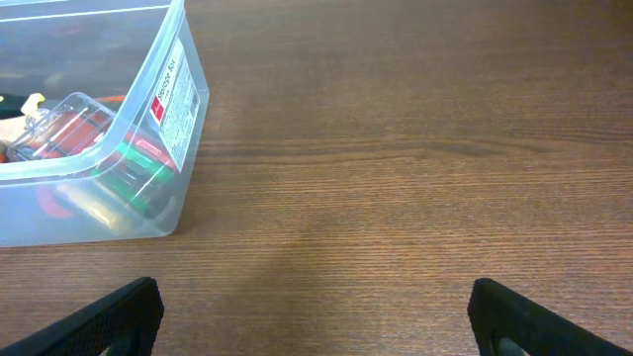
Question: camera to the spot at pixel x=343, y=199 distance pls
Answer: Approximately 242 mm.

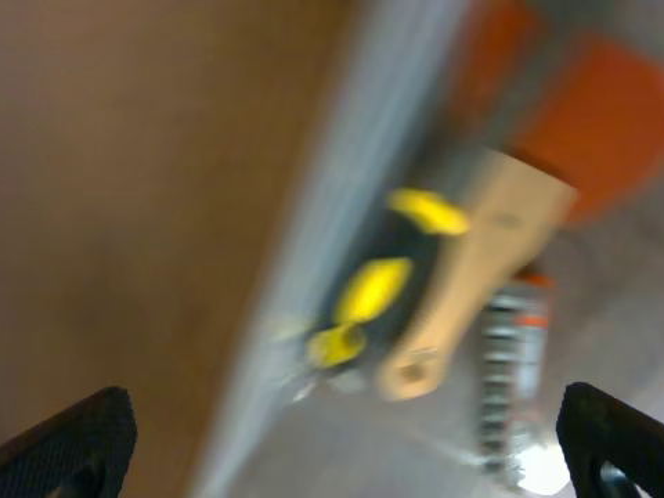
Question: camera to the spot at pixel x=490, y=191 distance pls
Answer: Approximately 212 mm.

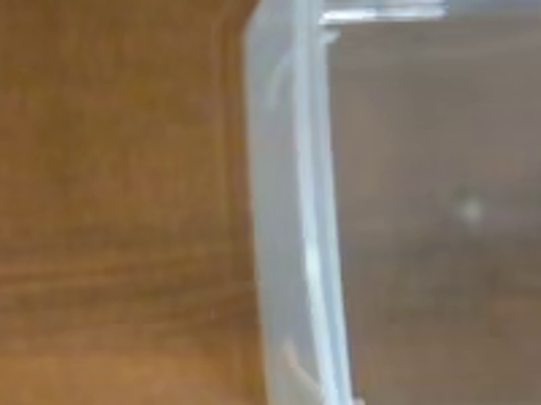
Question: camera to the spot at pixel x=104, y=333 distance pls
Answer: Approximately 325 mm.

